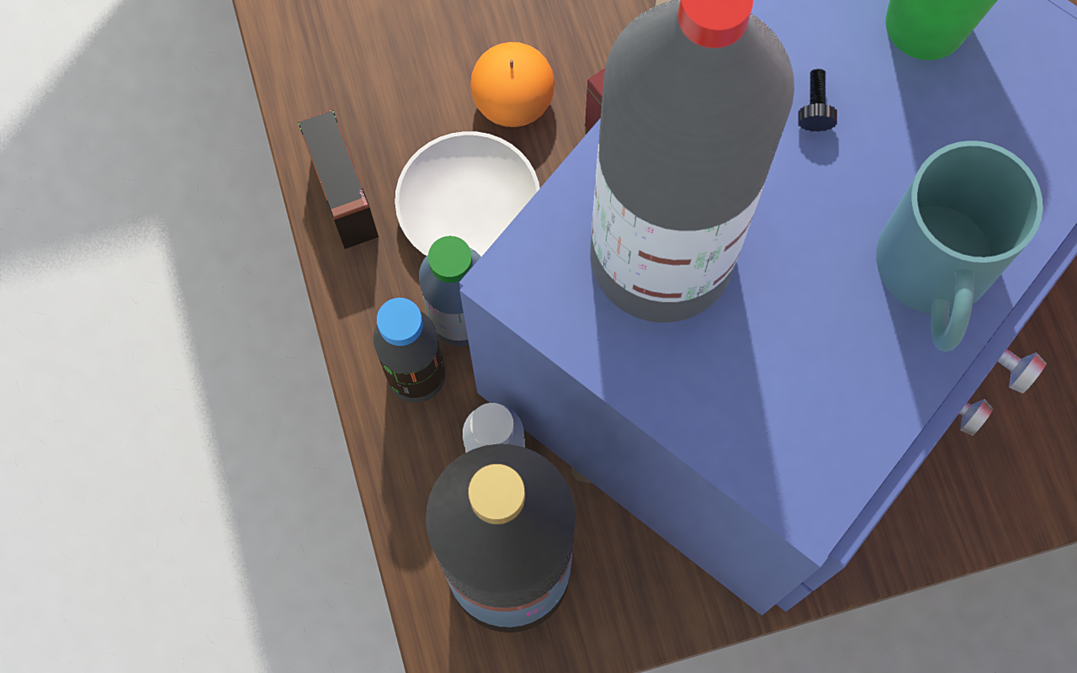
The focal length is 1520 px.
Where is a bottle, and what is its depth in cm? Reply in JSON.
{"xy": [446, 288], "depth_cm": 105.9}
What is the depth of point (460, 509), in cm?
85.1
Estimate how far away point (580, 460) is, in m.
1.096
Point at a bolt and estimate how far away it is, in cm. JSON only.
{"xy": [817, 106], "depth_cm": 92.6}
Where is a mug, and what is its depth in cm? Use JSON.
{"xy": [966, 219], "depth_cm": 92.5}
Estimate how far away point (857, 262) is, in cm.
92.2
